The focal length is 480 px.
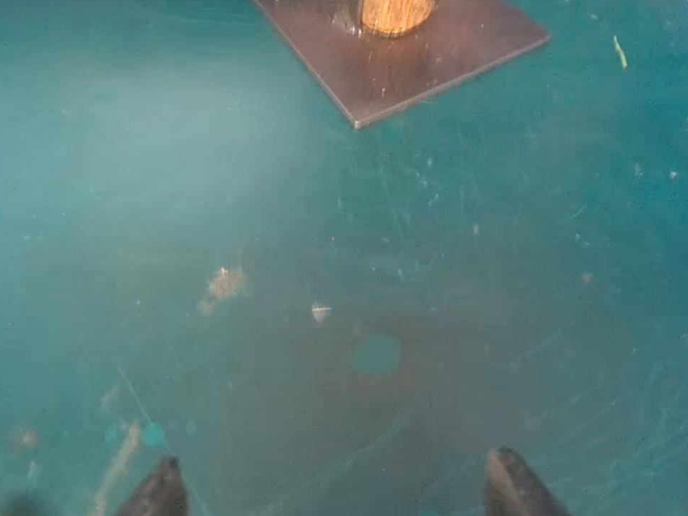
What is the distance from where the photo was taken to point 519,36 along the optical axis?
0.309 m

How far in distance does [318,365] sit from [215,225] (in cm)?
8.2

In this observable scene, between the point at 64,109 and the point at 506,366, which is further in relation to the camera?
the point at 64,109

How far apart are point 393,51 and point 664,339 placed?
0.202 metres

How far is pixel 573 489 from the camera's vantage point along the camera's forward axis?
0.182 m

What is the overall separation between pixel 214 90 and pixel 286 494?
8.08 inches

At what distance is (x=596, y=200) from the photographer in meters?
0.249

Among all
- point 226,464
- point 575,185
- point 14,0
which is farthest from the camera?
point 14,0

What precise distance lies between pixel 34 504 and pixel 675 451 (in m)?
0.231

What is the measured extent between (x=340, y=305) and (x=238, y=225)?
63mm

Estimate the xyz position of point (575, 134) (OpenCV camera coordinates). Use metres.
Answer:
(0.130, -0.066, 0.271)

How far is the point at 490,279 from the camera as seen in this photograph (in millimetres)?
223

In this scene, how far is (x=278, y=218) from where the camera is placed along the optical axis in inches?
9.17

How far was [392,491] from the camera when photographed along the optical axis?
178mm

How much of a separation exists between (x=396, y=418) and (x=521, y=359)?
58 millimetres

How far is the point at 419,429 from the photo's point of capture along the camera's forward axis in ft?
0.619

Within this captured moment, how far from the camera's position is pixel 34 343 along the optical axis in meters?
0.195

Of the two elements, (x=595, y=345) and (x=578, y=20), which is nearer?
(x=595, y=345)

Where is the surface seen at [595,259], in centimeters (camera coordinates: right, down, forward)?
(11.8, -0.1, 23.2)

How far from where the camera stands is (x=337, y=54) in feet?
0.953

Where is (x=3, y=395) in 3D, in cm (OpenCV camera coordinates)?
(-13.1, 4.9, 18.4)

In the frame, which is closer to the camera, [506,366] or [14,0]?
[506,366]

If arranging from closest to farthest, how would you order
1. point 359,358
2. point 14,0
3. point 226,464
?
point 226,464, point 359,358, point 14,0
